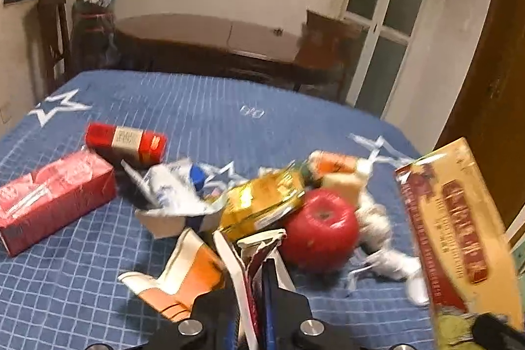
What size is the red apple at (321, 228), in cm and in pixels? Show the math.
True size ≈ 7.1 cm
Opposite edges: (302, 268), (339, 195)
Size in pixels = √((339 − 302)² + (268 − 195)²) = 82 px
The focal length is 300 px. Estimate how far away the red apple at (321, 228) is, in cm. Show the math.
Depth = focal length × true size / size in pixels = 300 × 7.1 / 82 = 26.0 cm
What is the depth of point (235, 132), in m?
0.457
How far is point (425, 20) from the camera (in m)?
1.745
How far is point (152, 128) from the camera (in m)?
0.417
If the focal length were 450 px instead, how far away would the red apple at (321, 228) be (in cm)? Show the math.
Depth = focal length × true size / size in pixels = 450 × 7.1 / 82 = 39.0 cm
